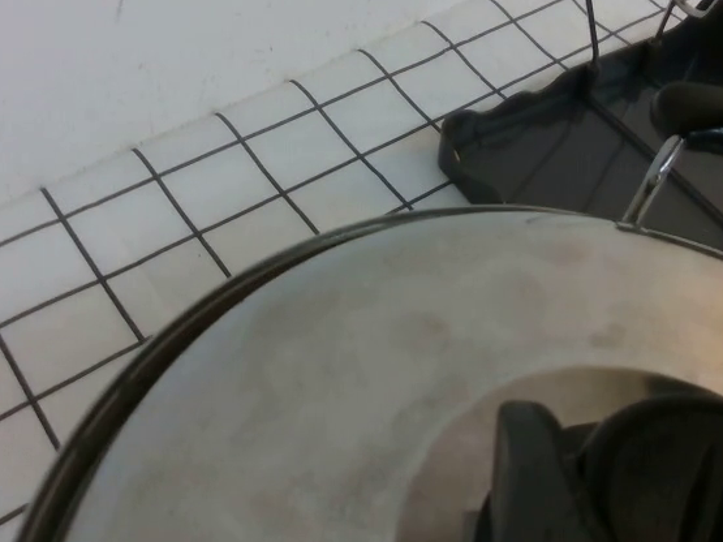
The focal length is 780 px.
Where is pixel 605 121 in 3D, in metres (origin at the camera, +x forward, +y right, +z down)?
(0.439, 0.137, -0.084)

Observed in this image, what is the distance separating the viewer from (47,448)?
0.315 meters

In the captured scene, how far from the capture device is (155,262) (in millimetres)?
369

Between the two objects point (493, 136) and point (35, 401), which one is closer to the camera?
point (35, 401)

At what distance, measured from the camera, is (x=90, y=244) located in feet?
1.224

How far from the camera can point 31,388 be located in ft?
1.081

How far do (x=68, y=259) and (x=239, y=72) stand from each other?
136 millimetres

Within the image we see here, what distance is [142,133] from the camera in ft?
1.338

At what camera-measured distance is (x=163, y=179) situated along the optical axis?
0.398m

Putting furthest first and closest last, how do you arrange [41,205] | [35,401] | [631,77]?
1. [631,77]
2. [41,205]
3. [35,401]

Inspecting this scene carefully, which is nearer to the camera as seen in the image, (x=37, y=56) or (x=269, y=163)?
(x=37, y=56)

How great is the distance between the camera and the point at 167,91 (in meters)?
0.400

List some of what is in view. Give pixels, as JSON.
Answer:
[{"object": "black knob", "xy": [698, 478]}]

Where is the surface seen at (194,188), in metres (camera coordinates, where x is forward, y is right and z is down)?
(0.396, -0.085, -0.042)

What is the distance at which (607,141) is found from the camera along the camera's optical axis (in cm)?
43.2

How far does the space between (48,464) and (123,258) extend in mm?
101

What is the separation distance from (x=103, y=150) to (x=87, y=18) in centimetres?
7.6

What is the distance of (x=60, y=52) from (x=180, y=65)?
0.063 metres
